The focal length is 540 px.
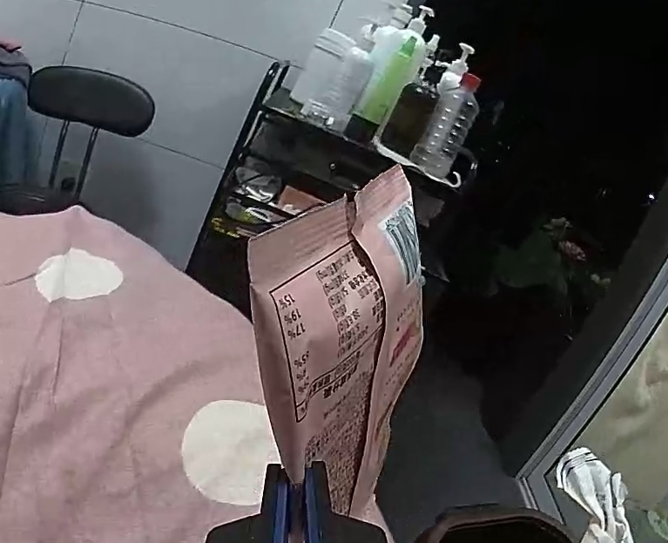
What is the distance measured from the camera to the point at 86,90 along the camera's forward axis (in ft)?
3.573

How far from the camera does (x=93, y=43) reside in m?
1.147

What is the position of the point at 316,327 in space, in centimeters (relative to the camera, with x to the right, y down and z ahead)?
(-0.3, 1.1, 10.7)

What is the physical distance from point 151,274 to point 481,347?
8.214 ft

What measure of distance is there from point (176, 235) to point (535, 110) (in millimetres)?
2086

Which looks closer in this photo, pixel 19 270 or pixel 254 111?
pixel 19 270

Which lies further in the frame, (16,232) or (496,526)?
(496,526)

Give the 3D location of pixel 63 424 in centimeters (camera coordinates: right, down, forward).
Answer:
(-14.1, 7.7, 24.5)

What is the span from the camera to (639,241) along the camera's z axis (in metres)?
1.498

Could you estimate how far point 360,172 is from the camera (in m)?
0.813

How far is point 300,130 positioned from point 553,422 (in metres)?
1.328

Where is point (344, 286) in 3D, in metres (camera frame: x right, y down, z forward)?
(0.002, 0.003, 0.113)

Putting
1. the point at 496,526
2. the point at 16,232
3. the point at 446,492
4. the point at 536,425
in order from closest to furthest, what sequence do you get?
the point at 16,232 < the point at 496,526 < the point at 446,492 < the point at 536,425

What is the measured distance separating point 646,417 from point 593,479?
1.701 meters

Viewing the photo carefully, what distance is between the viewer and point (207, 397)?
30.0 centimetres

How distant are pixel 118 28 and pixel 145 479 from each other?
1.215 meters

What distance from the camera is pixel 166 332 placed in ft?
1.095

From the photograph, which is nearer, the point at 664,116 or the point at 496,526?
the point at 496,526

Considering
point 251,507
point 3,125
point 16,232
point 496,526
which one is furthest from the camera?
point 3,125

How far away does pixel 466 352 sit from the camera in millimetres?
2697

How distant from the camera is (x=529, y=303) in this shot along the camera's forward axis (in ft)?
7.151

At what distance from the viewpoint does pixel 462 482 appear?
5.212ft

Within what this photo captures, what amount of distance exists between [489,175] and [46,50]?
2372 mm
